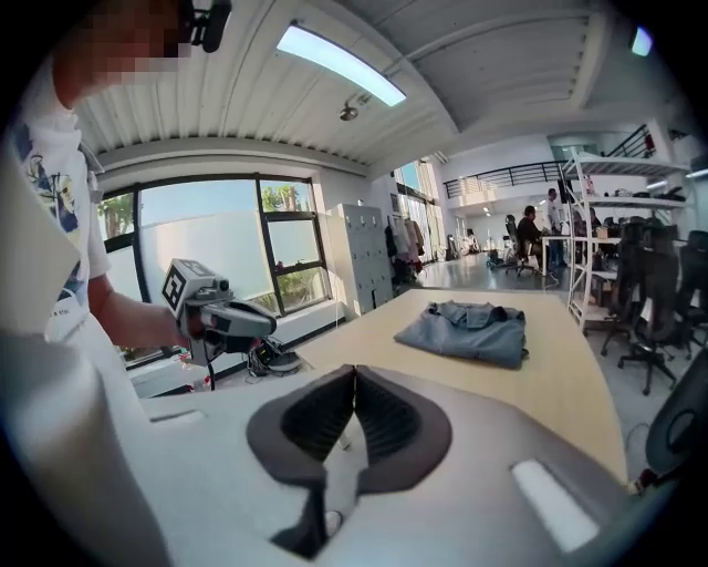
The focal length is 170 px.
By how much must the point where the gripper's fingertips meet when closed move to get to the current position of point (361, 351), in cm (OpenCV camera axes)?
(2.7, 19.8, 48.4)

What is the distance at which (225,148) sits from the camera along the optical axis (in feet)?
4.474

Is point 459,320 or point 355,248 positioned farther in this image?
point 355,248

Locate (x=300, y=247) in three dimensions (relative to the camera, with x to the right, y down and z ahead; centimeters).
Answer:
(-90.1, -58.7, 260.9)

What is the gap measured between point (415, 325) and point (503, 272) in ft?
12.521

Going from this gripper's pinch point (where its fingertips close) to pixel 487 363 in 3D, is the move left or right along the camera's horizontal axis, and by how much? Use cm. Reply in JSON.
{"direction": "right", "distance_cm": 37.7}

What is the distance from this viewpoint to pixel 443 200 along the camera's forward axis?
6.112 meters

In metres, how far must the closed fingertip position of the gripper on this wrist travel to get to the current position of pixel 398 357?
0.470

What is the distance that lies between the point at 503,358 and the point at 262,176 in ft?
10.199

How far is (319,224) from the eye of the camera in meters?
2.731

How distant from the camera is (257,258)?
2.163 metres

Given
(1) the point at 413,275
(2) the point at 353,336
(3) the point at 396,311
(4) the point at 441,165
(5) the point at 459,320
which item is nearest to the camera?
(5) the point at 459,320

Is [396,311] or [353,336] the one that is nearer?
[353,336]

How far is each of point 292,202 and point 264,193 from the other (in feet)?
1.545

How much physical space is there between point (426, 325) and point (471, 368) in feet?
0.904

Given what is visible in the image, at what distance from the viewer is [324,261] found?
2856mm

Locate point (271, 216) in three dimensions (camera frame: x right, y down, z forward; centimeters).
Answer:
(-125.0, -99.7, 223.1)

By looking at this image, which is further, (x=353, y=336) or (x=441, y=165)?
(x=441, y=165)

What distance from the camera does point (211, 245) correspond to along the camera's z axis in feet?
5.725

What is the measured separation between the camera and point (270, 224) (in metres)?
2.249

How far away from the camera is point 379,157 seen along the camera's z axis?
9.182 feet

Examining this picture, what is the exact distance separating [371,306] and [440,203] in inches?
232.85

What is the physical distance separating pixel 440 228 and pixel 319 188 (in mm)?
5410

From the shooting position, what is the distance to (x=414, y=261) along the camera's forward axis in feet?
12.399

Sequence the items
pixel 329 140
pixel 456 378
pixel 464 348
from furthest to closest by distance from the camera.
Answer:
pixel 329 140 → pixel 464 348 → pixel 456 378

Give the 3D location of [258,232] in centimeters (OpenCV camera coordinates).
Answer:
(-140.2, -74.3, 214.9)

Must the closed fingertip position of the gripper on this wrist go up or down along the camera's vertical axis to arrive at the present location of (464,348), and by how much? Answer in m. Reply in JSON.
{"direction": "down", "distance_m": 0.137}
